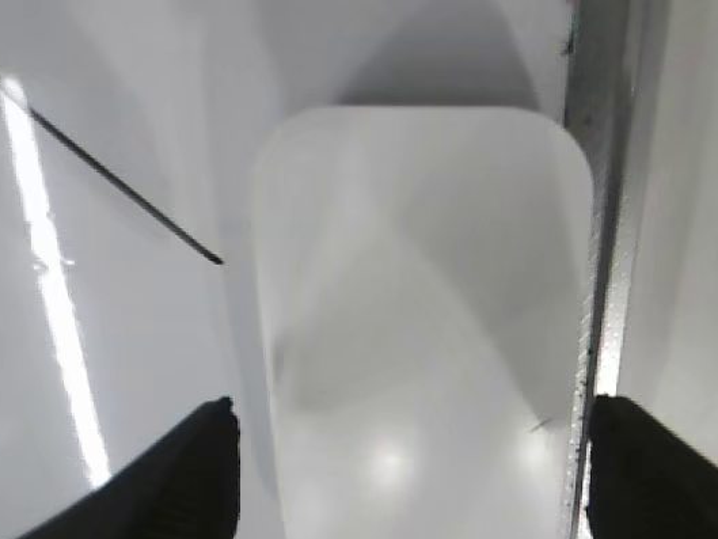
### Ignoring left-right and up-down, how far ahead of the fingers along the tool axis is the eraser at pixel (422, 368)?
about 2.1 cm

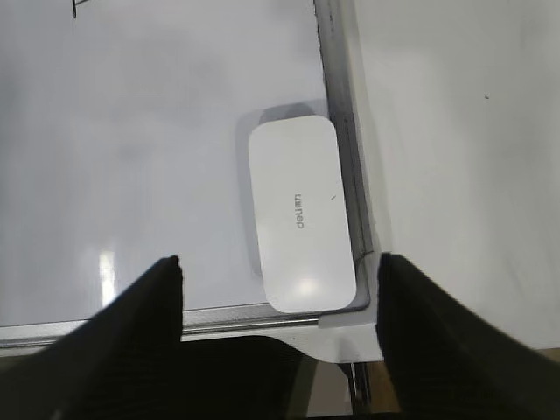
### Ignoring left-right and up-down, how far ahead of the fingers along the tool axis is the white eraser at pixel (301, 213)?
about 15.3 cm

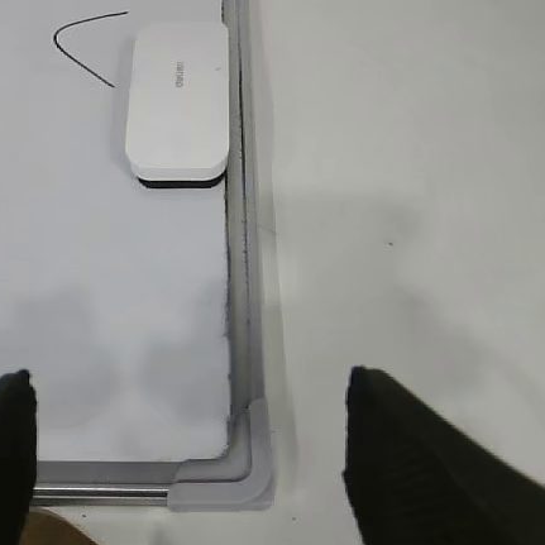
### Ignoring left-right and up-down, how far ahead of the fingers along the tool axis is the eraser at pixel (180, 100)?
about 29.7 cm

